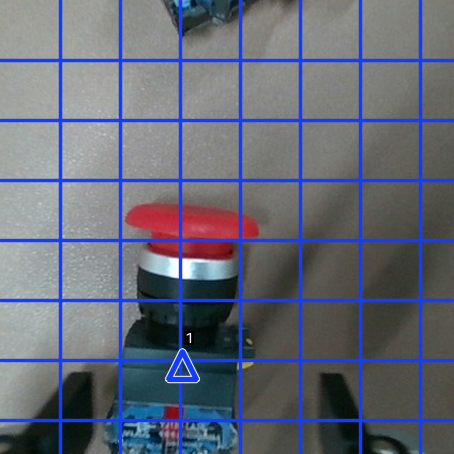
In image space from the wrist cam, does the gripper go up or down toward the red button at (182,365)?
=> up
